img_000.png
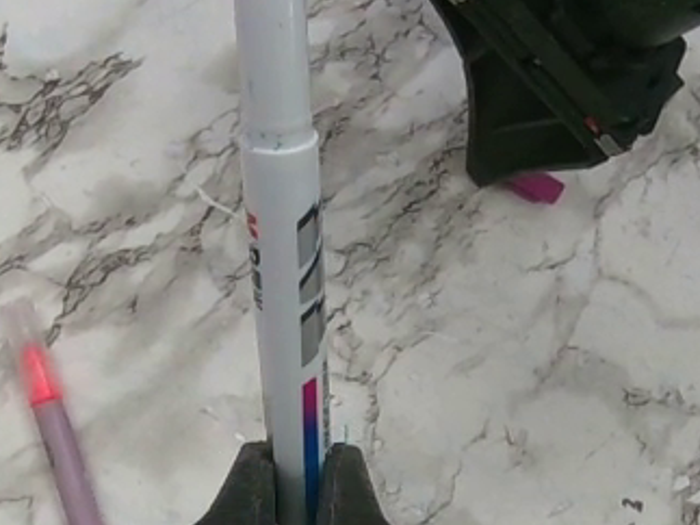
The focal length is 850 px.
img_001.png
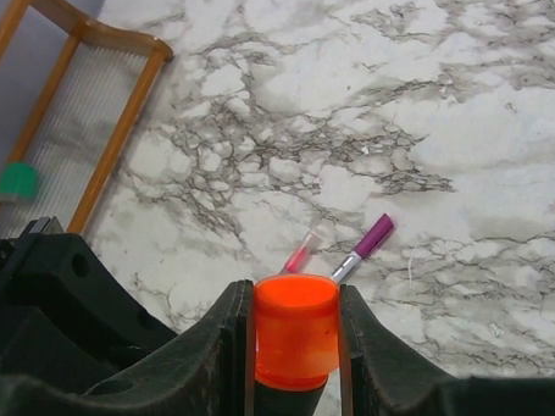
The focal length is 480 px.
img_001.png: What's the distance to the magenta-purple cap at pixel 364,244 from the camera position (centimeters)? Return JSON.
{"answer_cm": 40.2}

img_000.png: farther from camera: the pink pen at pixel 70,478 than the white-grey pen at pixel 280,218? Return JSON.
{"answer": true}

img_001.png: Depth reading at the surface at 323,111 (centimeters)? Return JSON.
{"answer_cm": 47.6}

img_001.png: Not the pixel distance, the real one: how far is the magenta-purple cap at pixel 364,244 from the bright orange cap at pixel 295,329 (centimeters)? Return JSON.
{"answer_cm": 27.4}

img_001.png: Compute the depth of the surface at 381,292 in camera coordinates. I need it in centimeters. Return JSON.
{"answer_cm": 39.2}

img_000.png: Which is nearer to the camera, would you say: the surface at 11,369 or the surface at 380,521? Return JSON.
{"answer": "surface at 380,521"}

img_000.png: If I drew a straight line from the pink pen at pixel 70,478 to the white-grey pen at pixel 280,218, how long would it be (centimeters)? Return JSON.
{"answer_cm": 22.7}

